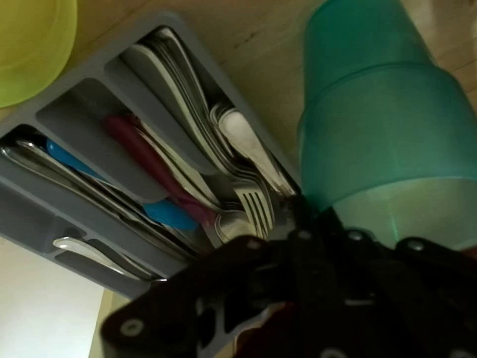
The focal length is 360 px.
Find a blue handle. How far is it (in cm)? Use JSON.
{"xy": [164, 210], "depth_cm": 33.7}
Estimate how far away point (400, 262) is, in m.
0.103
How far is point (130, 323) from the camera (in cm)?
8.5
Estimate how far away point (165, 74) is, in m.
0.233
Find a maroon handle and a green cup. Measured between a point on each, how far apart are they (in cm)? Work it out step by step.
Maroon handle: pixel (119, 127), depth ≈ 27.2 cm
Green cup: pixel (400, 167), depth ≈ 12.7 cm
Difference across the image ≈ 15.0 cm
Depth difference = 27.2 - 12.7 = 14.5 cm
Total distance = sqrt(difference across the image^2 + depth difference^2) = sqrt(15.0^2 + 14.5^2) = 20.9 cm
